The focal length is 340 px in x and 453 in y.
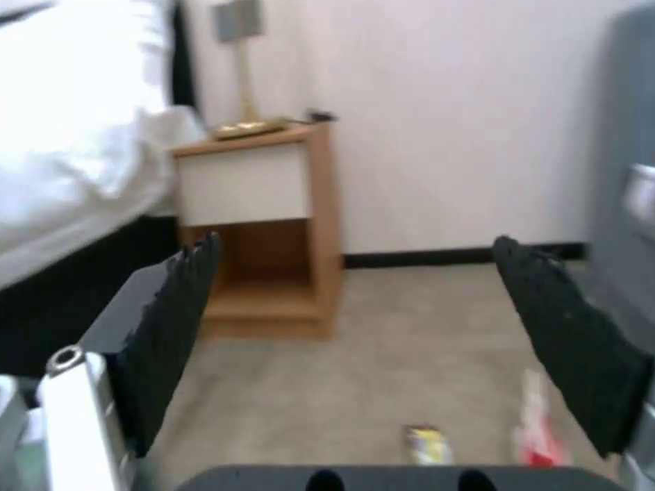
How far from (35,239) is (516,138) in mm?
1260

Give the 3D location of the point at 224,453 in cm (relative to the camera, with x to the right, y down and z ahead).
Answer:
(-21.3, 32.5, 69.8)

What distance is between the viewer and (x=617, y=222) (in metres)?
0.918

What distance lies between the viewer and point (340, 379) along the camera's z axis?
831 millimetres

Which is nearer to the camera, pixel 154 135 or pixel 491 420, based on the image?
pixel 491 420

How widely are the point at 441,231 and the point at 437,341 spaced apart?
0.399 meters

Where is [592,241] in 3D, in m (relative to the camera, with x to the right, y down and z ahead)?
(0.843, -0.010, 1.058)

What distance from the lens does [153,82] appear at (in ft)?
3.415

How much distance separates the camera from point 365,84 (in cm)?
114.9

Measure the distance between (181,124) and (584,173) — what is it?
132.3cm

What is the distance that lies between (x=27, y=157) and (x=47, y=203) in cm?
6.7

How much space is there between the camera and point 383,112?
3.793ft

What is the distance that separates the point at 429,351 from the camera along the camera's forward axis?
87.2 centimetres

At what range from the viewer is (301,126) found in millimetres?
975

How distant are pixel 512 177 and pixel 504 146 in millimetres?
83

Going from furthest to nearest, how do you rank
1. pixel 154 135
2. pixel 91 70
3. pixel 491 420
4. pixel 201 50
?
pixel 201 50 → pixel 91 70 → pixel 154 135 → pixel 491 420

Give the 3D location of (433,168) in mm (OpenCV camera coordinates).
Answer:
(368, -200, 1164)

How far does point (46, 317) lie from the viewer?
2.300 ft

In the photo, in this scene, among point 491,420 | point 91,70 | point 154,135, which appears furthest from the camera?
point 91,70

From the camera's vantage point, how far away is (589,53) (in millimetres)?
993

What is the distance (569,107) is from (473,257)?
0.453 metres

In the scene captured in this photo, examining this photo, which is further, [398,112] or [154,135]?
[398,112]

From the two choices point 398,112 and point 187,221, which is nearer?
point 187,221
